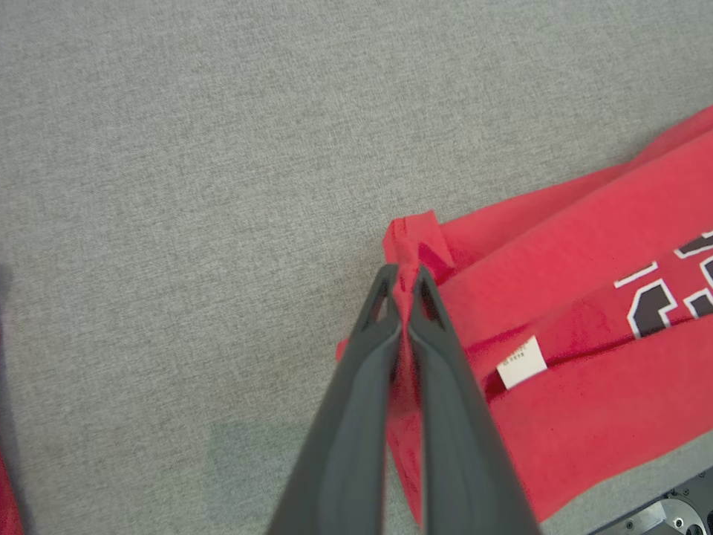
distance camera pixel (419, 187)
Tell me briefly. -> Pixel (419, 187) has a depth from the camera of 0.180 m.
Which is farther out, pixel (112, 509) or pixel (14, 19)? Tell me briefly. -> Given pixel (112, 509) and pixel (14, 19), the farther one from the lens is pixel (14, 19).
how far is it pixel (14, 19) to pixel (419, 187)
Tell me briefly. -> The real-world distance between pixel (14, 19) and pixel (419, 187) is approximately 0.235 m.
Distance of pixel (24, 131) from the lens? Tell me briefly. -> Seen from the camera, pixel (24, 131) lies at a depth of 0.184 m.
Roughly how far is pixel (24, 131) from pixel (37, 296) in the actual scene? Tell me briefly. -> The segment joining pixel (24, 131) and pixel (37, 296) has a length of 0.083 m.
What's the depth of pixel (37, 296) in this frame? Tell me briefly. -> From where the picture was taken, pixel (37, 296) is about 0.174 m away.
